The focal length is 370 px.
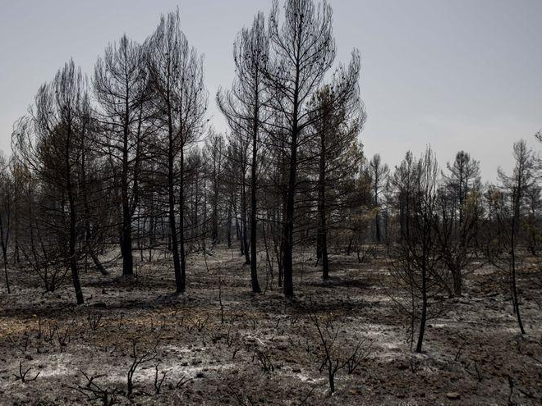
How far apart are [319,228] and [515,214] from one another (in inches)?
237

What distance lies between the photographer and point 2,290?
1313 cm

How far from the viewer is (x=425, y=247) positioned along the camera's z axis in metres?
6.87

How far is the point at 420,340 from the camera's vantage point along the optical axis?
7.29 m

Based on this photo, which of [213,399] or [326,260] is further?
[326,260]

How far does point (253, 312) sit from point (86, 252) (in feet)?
16.9

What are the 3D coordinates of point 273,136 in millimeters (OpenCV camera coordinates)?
(46, -2205, 12444)

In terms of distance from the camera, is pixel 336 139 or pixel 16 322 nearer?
pixel 16 322

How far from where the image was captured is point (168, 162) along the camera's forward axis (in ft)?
44.4

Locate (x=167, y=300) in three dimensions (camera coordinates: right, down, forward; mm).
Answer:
(-3508, 3287, 12363)

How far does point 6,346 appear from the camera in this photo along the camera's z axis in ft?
22.0

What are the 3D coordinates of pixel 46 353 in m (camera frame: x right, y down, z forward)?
(-4.04, 2.70, 6.43)

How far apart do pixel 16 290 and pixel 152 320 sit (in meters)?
7.78

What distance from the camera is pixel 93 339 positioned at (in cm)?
743

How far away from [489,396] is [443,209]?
324 centimetres

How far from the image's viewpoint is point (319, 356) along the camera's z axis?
6.98 meters

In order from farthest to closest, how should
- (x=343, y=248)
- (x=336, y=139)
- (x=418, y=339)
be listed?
(x=343, y=248) → (x=336, y=139) → (x=418, y=339)

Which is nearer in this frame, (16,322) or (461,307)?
(16,322)

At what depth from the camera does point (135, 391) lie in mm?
5133

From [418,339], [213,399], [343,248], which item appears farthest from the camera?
[343,248]

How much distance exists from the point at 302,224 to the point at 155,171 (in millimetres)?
5760

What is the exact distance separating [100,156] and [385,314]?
39.1 feet

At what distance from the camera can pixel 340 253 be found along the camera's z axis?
27805mm
